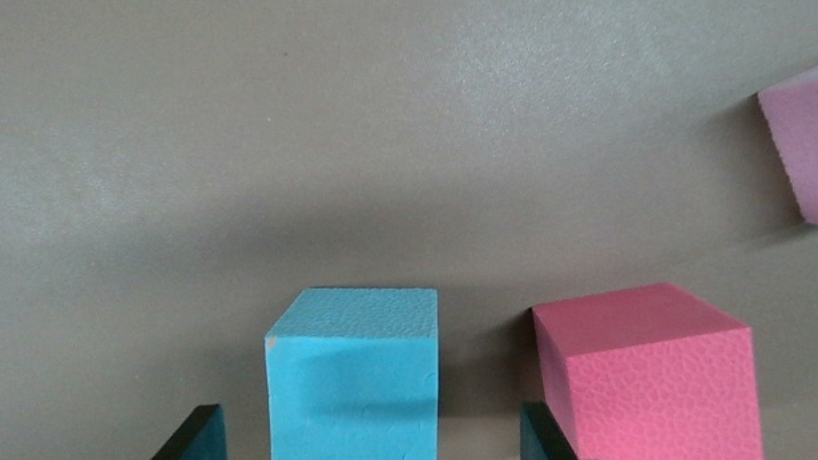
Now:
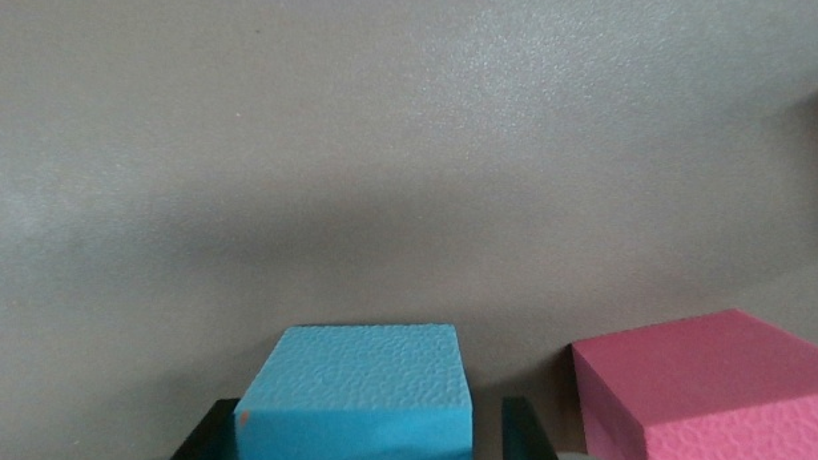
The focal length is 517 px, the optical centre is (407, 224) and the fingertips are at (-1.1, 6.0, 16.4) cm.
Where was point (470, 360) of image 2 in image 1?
[449, 319]
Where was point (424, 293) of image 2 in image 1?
[414, 264]
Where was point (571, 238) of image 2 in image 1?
[532, 222]
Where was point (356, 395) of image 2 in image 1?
[354, 330]
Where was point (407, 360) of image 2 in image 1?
[395, 311]
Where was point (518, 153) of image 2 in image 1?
[489, 152]
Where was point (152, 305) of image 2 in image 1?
[198, 269]
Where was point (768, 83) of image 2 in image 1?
[692, 98]
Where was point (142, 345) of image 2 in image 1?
[190, 300]
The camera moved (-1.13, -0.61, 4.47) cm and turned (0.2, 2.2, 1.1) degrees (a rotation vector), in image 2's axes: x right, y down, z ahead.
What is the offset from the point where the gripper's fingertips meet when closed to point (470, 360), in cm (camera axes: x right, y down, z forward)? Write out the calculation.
Match in image 1: (449, 319)
Lens distortion: small
Corrected for the turn = (449, 319) rotated by (-0.2, -2.2, -1.1) degrees = (431, 320)
Disparity in y = 320 - 360 = -40 px
Pixels from centre = 320 - 224 = 96 px
Depth = (focal length * move down - pixels from centre * move ahead) / disparity = (517 * (-0.61) - 96 * 4.47) / (-40) = (-315.37 - 429.12) / (-40) = -744.49 / (-40) = 18.6 cm
Right of the camera = (x - centre x) * depth / focal length = (470 - 407) * 18.6 / 517 = 2.3 cm
Down from the camera = (y - centre y) * depth / focal length = (360 - 224) * 18.6 / 517 = 4.9 cm
Offset = (right, down, depth) - fingertips = (2.3, 4.9, 18.6) - (-1.1, 6.0, 16.4) = (3.4, -1.1, 2.2) cm
If I closed now, would that point be between the fingertips? no
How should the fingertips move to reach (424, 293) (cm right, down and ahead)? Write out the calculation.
Match in image 1: (414, 264)
Lens distortion: small
Corrected for the turn = (414, 264) rotated by (-0.2, -2.2, -1.1) degrees = (395, 266)
Disparity in x = 395 - 424 = -29 px
Pixels from centre = 395 - 407 = -12 px
Depth = (focal length * move right - pixels from centre * move ahead) / disparity = (517 * (-1.13) - (-12) * 4.47) / (-29) = (-584.21 - (-53.64)) / (-29) = -530.57 / (-29) = 18.3 cm
Right of the camera = (x - centre x) * depth / focal length = (424 - 407) * 18.3 / 517 = 0.6 cm
Down from the camera = (y - centre y) * depth / focal length = (293 - 224) * 18.3 / 517 = 2.4 cm
Offset = (right, down, depth) - fingertips = (0.6, 2.4, 18.3) - (-1.1, 6.0, 16.4) = (1.7, -3.6, 1.9) cm
If I closed now, would that point be between the fingertips? no
